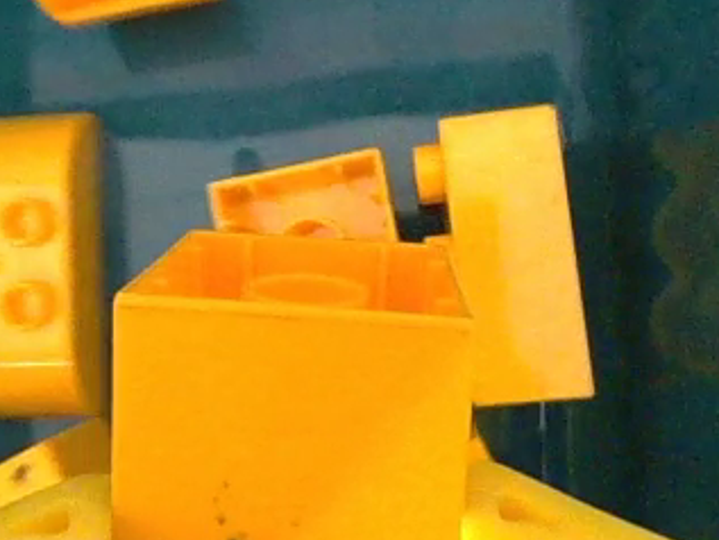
**Question:** 30 cm: is the spot at pixel (538,341) farther than that from the camera?
**Answer:** no

**Question:** How far away from the viewer does the yellow-orange brick at (289,491) sit?
**Answer:** roughly 7.7 cm

**Question:** Camera-to-spot at pixel (334,12) range?
**Answer:** roughly 18.4 cm

**Question:** how far away is the spot at pixel (57,429) from the camera in this shot
**Answer:** roughly 18.5 cm

**Question:** Can you estimate how far the spot at pixel (57,429) is from the yellow-orange brick at (289,491)?
**Answer:** roughly 12.3 cm

**Question:** Measure the spot at pixel (357,230) to the spot at pixel (595,14), straight line.
**Answer:** roughly 6.4 cm

**Question:** Where along the depth axis is the spot at pixel (454,250), counting from the camera?
**Answer:** roughly 15.1 cm

**Question:** Looking at this photo, what's the depth of the spot at pixel (595,14)?
**Answer:** roughly 17.4 cm

